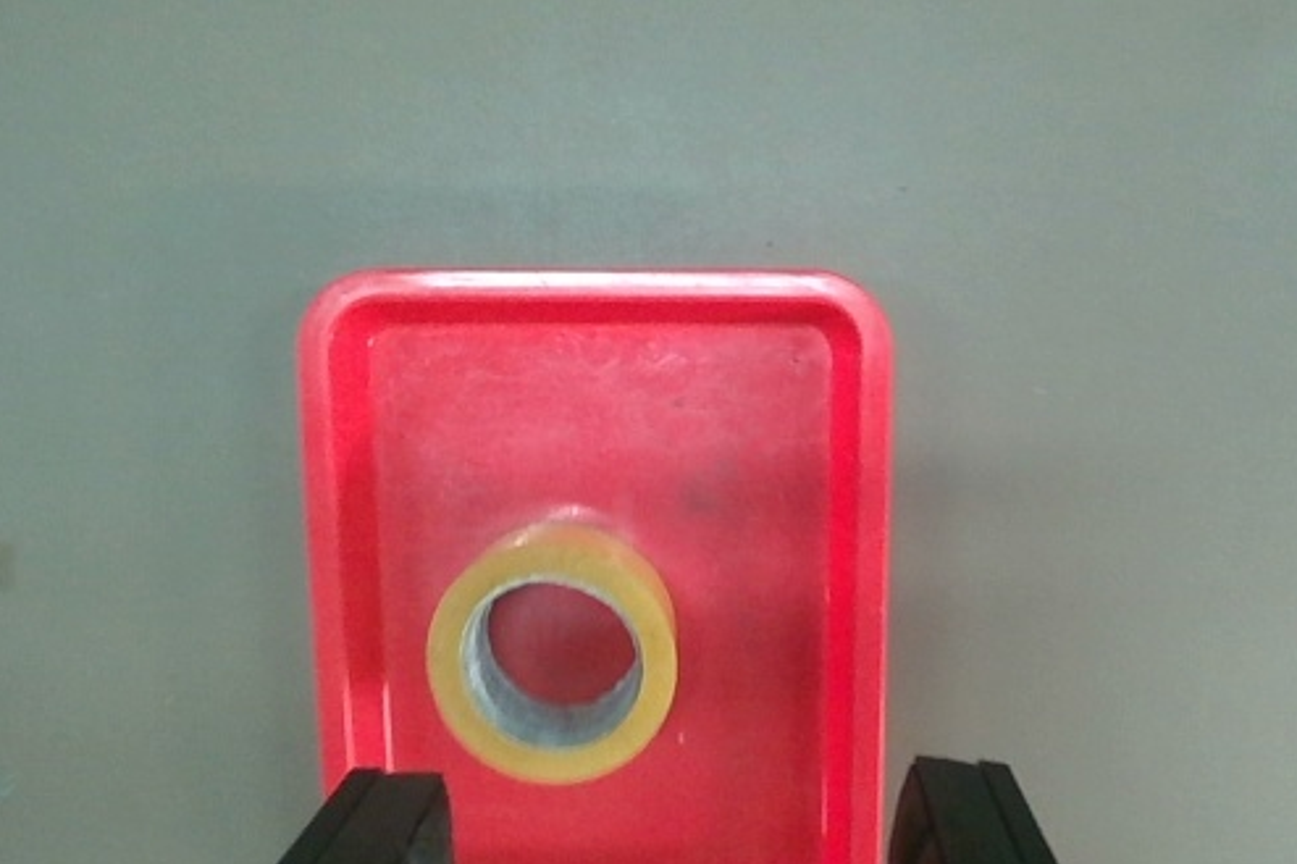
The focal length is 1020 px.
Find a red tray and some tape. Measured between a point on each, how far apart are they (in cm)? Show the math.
Red tray: at (699, 413), depth ≈ 48.8 cm
Tape: at (536, 741), depth ≈ 46.8 cm
Gap in the image plane ≈ 16.9 cm
Depth gap = 48.8 - 46.8 = 2.0 cm
Total distance = √(gap in the image plane² + depth gap²) = √(16.9² + 2.0²) = 17.0 cm
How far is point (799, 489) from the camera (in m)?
0.50
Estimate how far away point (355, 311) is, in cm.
44.9
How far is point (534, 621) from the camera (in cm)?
50.0
